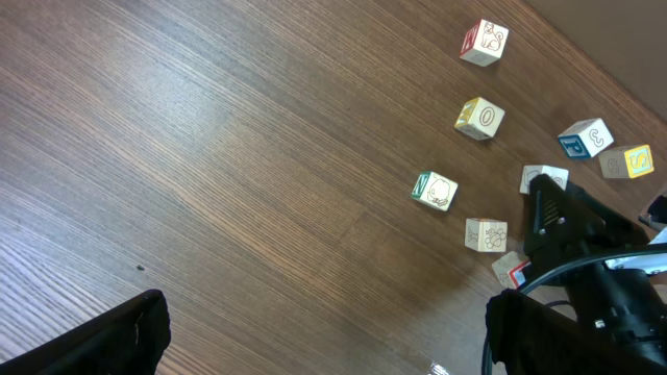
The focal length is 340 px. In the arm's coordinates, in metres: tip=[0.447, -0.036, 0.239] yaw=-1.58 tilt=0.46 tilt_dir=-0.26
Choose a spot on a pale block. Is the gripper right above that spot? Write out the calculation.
Pale block: at (485, 41)
Going straight down, the gripper lands at: (303, 217)
Error right in the picture ≈ 0.174 m
Error up in the picture ≈ 0.176 m
Picture right, in the arm's axes = (cos(yaw), sin(yaw)) = (cos(-1.58), sin(-1.58)) = (-0.009, -1.000)
Picture up, in the arm's axes = (-sin(yaw), cos(yaw)) = (1.000, -0.009)
Move = error right × picture right + error up × picture up = 0.174 × (-0.009, -1.000) + 0.176 × (1.000, -0.009) = (0.174, -0.176) m
Goal = tip + move = (0.447, -0.036) + (0.174, -0.176) = (0.621, -0.212) m
Length of the move = √(0.174² + (-0.176)²) = 0.247 m
Lined up (within 0.02 m)? 0.247 ≥ 0.02, so no
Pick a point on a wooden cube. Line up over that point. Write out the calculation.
Wooden cube: at (434, 191)
Going straight down, the gripper lands at: (303, 217)
Error right in the picture ≈ 0.125 m
Error up in the picture ≈ 0.028 m
Picture right, in the arm's axes = (cos(yaw), sin(yaw)) = (cos(-1.58), sin(-1.58)) = (-0.009, -1.000)
Picture up, in the arm's axes = (-sin(yaw), cos(yaw)) = (1.000, -0.009)
Move = error right × picture right + error up × picture up = 0.125 × (-0.009, -1.000) + 0.028 × (1.000, -0.009) = (0.027, -0.125) m
Goal = tip + move = (0.447, -0.036) + (0.027, -0.125) = (0.474, -0.161) m
Length of the move = √(0.027² + (-0.125)²) = 0.128 m
Lined up before the move (within 0.02 m)? 0.128 ≥ 0.02, so no
